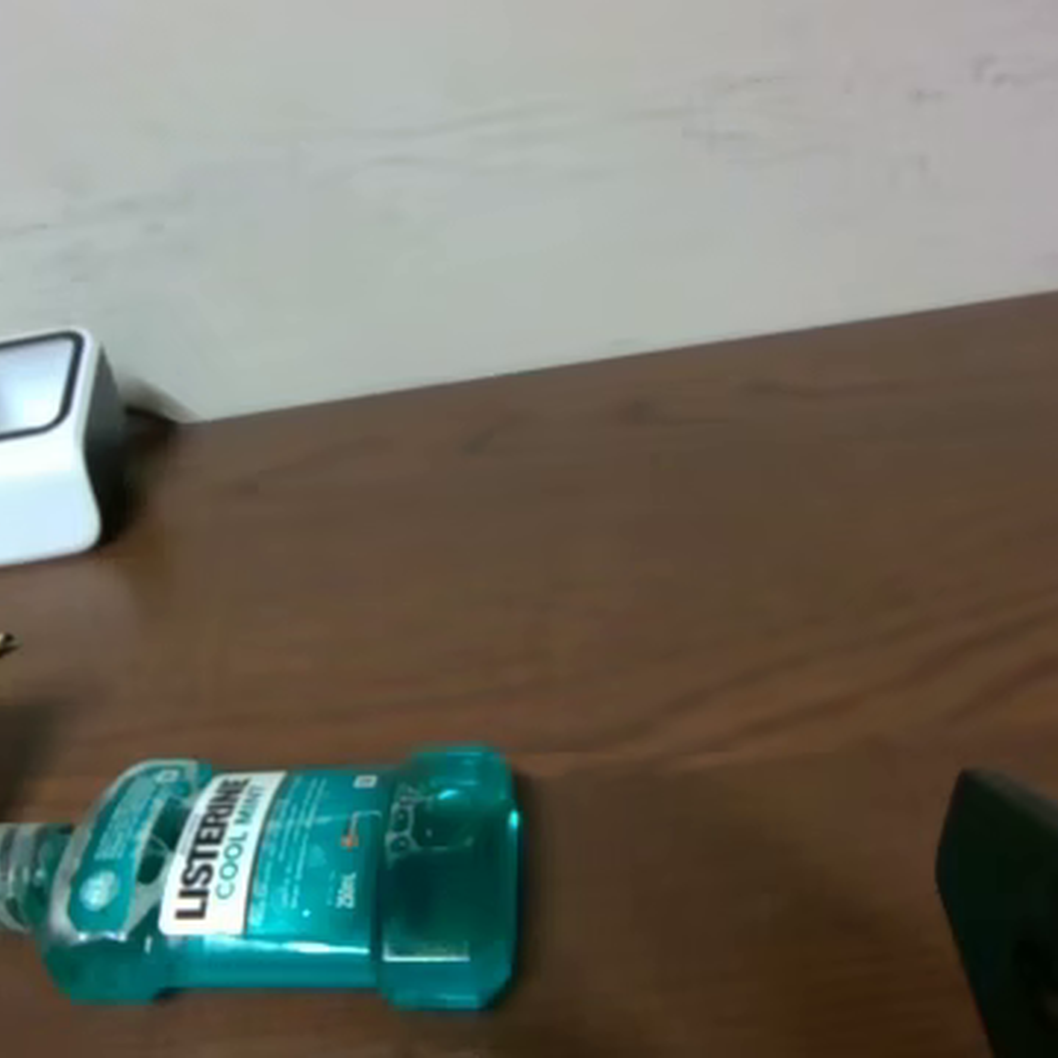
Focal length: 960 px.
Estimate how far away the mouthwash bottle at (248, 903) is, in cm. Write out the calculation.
Physical span ≈ 5.9 cm
Edge pixels: (248, 774), (248, 985)
Span in the image = 985 - 774 = 211 px
Distance = focal length * physical span / span in the image = 960 * 5.9 / 211 = 26.8 cm
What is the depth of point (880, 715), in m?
0.315
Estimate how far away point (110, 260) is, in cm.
56.5
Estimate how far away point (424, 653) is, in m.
0.384
